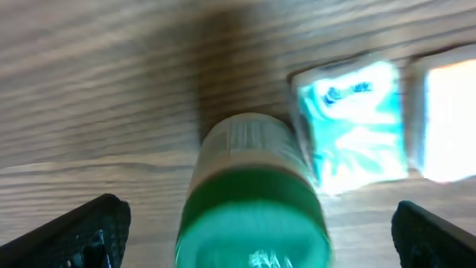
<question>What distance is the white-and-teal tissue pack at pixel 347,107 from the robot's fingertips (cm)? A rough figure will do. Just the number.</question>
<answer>8</answer>
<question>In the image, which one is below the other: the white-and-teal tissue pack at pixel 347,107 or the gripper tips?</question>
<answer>The gripper tips</answer>
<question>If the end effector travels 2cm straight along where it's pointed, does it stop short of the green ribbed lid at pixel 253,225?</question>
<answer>No</answer>
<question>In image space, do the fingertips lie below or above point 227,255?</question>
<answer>Above</answer>
